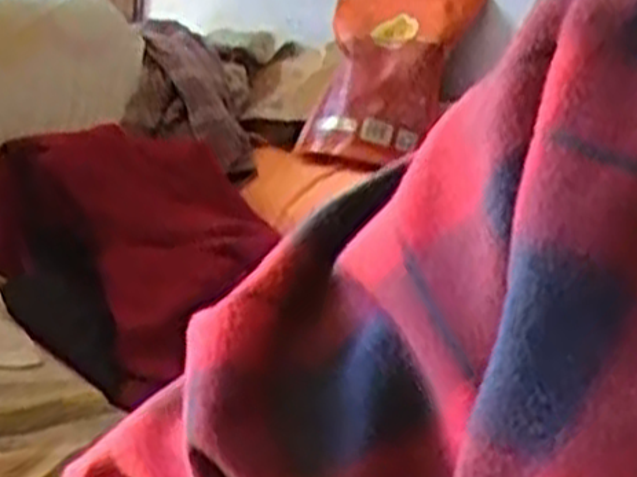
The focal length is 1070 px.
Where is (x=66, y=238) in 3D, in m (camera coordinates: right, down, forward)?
(-0.273, 0.000, 1.148)

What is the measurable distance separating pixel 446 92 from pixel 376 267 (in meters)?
1.029

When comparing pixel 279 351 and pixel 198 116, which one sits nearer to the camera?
pixel 279 351

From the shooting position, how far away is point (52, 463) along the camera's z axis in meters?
0.916

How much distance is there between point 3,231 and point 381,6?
1.850ft

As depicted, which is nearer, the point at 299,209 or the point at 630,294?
the point at 630,294

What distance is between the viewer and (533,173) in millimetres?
247

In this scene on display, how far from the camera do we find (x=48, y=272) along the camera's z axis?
1.111 metres

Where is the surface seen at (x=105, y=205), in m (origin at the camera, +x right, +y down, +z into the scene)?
(-0.238, -0.037, 1.184)

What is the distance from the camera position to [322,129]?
130.6cm

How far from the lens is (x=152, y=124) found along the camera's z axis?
128.7 centimetres

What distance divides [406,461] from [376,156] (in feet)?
3.332

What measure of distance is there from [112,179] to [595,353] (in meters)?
1.027

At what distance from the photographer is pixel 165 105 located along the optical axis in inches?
51.64

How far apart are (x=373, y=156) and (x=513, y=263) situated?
3.381ft

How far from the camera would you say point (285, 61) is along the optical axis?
1.543 m

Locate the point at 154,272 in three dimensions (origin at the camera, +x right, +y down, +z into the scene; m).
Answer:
(-0.183, 0.038, 1.188)

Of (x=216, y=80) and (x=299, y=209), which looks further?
(x=216, y=80)

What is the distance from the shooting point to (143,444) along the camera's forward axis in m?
0.337

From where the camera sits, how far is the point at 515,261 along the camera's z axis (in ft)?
0.796

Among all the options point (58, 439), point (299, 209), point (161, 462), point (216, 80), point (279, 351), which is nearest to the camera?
point (279, 351)

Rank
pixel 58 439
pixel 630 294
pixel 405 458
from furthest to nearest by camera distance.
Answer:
pixel 58 439 → pixel 405 458 → pixel 630 294

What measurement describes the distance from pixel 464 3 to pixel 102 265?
55.4 centimetres
